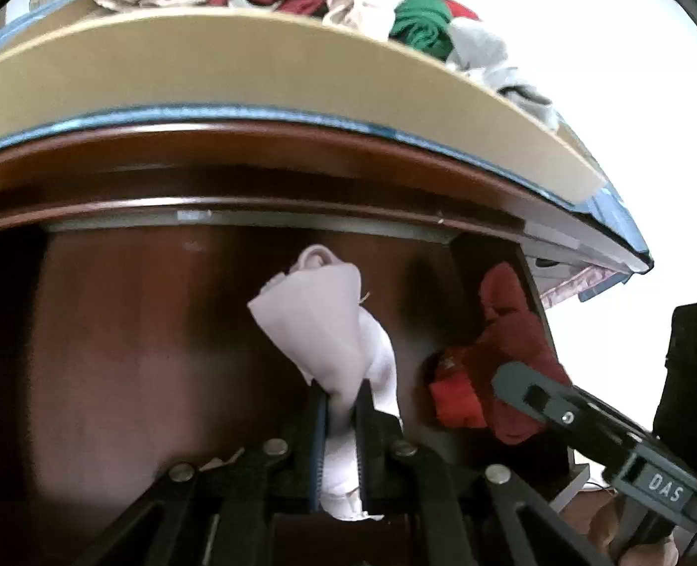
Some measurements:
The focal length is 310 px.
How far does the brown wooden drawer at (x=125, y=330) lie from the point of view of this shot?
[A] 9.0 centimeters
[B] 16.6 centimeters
B
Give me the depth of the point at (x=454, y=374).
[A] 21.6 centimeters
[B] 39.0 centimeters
A
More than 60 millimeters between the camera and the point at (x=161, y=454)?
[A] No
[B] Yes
B
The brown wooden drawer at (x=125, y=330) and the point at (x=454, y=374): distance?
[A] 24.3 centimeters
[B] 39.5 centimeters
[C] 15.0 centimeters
A
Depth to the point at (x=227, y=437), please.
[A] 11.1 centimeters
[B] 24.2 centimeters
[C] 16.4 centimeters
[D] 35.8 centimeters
C
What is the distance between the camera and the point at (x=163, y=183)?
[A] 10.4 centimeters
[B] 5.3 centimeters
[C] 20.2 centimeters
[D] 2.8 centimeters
A
